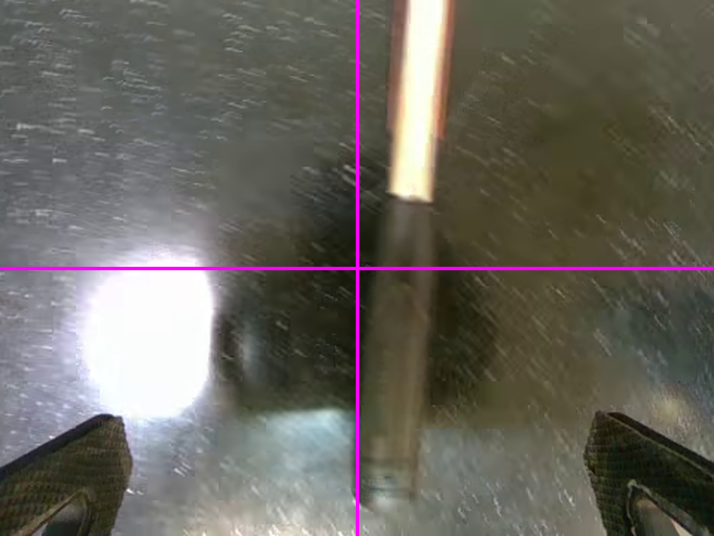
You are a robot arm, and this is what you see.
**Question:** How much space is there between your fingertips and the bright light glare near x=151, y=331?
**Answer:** approximately 7 cm

